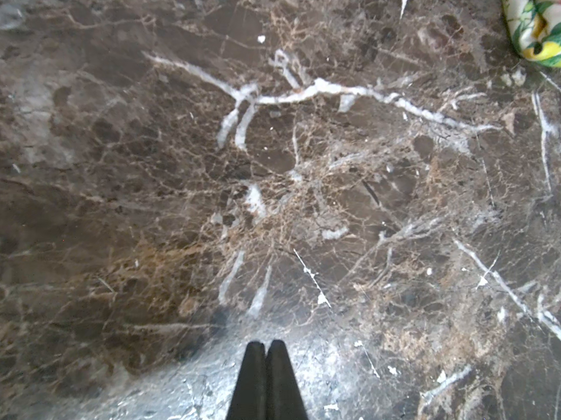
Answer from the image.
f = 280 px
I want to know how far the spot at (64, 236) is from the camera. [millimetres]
108 mm
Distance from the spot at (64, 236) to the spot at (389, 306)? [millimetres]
162 mm
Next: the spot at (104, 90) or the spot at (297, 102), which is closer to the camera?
the spot at (104, 90)
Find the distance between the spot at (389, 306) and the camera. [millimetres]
166 mm
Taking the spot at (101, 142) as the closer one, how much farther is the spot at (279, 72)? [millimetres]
31 mm
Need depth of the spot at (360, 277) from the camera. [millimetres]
159 mm
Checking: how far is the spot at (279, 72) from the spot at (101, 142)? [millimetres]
90 mm
